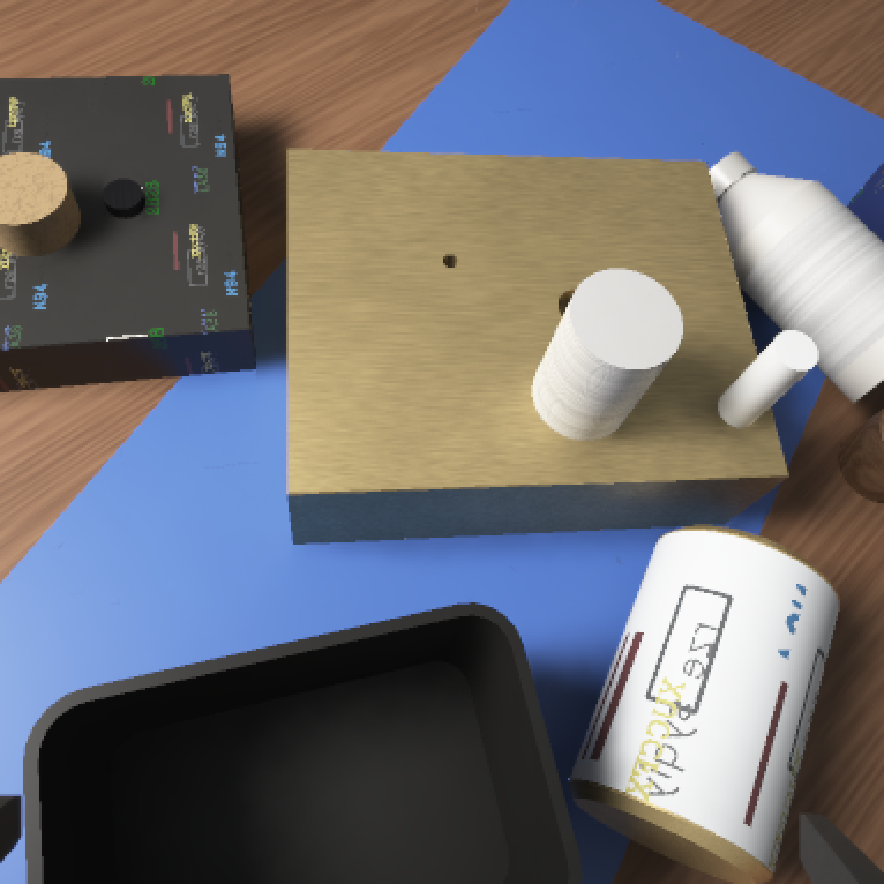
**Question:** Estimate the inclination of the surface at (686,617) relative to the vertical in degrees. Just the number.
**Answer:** 48

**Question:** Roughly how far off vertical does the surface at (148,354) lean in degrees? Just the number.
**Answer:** 0

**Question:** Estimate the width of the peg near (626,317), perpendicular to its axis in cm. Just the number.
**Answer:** 4.0

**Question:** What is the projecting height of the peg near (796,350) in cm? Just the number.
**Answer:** 5.1

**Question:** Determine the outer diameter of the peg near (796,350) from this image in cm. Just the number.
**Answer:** 1.7

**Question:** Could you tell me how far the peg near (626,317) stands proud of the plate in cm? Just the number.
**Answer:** 6.1

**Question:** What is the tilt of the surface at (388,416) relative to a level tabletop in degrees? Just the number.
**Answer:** 0

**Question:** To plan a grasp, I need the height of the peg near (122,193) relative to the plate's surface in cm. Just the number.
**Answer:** 0.7

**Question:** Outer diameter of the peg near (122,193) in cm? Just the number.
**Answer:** 1.7

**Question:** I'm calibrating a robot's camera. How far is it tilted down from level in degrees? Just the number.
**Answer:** 66

